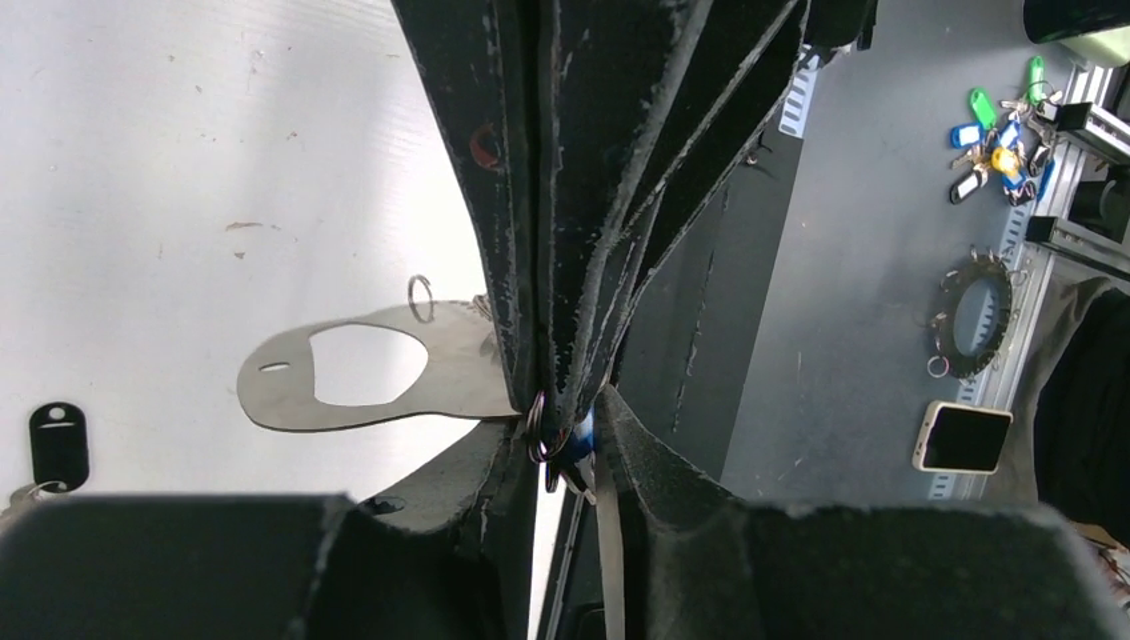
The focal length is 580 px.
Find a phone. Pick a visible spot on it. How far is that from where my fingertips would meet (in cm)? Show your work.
Where the fingertips would meet: pixel (566, 397), depth ≈ 14.9 cm
Phone: pixel (962, 432), depth ≈ 65.6 cm
Ahead = object depth - fingertip depth = 65.6 - 14.9 = 50.7 cm
Right of the fingertips ≈ 44.8 cm
Down from the fingertips ≈ 10.4 cm
Straight-line distance = sqrt(ahead^2 + right^2 + down^2) = sqrt(50.7^2 + 44.8^2 + 10.4^2) = 68.5 cm
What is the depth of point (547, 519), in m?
0.439
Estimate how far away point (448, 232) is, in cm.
36.5
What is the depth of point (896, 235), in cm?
55.8
